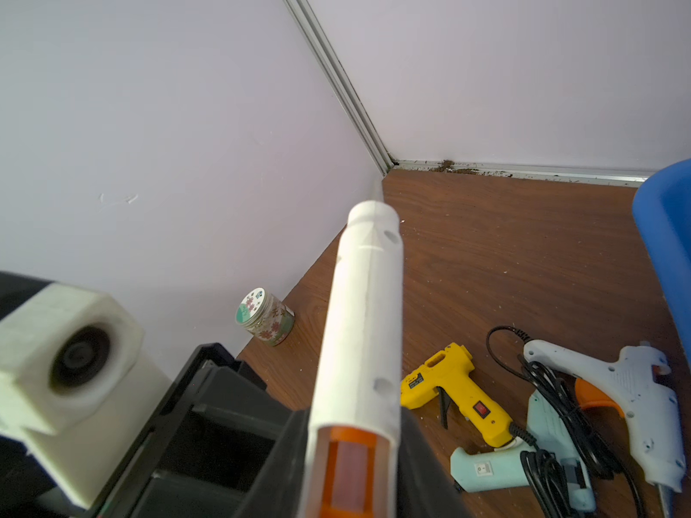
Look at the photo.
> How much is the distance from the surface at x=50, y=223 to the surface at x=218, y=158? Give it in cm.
29.4
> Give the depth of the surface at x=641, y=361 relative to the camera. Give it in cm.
26.8
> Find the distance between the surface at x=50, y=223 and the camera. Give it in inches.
18.3
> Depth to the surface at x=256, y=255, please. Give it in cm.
68.0
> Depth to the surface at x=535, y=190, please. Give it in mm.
480
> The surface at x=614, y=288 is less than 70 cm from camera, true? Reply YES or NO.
YES
